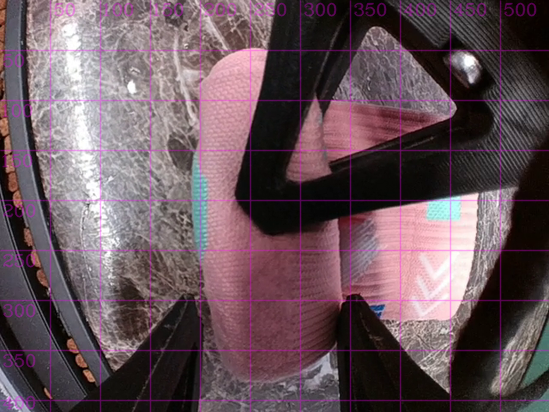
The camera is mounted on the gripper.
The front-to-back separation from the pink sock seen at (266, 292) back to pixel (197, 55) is 0.031 m.
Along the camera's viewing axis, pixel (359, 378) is 0.061 m out.
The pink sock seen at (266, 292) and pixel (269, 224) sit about 0.016 m from each other.
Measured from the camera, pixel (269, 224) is 0.071 m away.
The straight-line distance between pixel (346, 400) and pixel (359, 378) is 0.010 m.
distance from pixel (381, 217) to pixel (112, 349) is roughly 0.120 m
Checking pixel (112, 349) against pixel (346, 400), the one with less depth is pixel (346, 400).
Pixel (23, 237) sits 0.090 m from the camera.
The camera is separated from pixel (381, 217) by 0.096 m.
